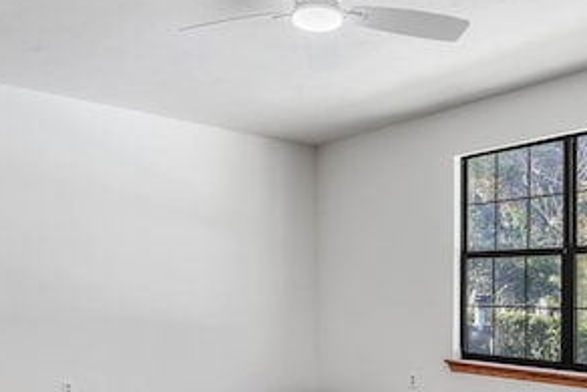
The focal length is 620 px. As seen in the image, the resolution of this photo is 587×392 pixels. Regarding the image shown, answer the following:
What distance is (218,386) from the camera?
511 cm

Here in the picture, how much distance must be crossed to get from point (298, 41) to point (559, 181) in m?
2.07

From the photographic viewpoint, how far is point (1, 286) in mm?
4082

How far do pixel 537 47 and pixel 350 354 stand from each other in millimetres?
3034

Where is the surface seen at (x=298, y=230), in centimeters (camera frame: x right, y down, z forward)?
(4, 35, 589)

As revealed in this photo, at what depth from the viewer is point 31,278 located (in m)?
4.22

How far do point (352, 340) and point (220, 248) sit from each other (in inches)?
57.5

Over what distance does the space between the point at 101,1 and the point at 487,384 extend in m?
3.49

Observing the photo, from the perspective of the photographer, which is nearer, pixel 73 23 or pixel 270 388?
pixel 73 23

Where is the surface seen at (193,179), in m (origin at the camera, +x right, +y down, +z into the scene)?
(-0.83, -0.11, 5.20)

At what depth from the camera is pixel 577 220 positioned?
13.7ft

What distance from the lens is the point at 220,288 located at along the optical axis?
5.25 meters

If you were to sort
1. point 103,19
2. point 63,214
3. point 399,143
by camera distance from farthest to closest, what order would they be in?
1. point 399,143
2. point 63,214
3. point 103,19

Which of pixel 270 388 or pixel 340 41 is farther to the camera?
pixel 270 388

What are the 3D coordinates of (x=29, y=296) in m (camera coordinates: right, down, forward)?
(-1.83, 0.70, 4.18)

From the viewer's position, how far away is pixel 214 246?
5.26m

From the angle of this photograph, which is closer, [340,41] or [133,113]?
[340,41]

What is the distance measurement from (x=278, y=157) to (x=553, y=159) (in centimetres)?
244

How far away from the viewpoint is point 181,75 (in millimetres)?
4089

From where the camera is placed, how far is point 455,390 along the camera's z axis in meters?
4.56

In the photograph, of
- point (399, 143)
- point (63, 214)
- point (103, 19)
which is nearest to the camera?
point (103, 19)

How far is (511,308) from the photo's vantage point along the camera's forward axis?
4.48 metres

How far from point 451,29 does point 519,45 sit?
3.36 feet
